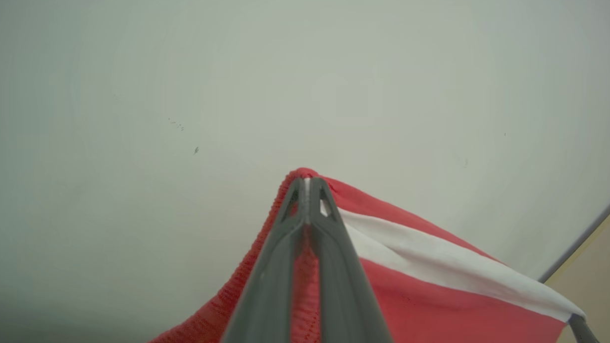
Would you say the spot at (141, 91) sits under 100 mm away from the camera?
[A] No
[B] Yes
A
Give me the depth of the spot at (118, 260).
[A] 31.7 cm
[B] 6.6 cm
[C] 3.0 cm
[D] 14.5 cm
A
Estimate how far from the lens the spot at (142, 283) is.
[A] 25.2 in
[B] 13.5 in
B
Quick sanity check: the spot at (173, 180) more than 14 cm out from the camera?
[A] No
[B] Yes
B
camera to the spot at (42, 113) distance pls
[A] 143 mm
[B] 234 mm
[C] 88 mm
B
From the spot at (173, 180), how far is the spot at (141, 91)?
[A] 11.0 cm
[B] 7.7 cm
A
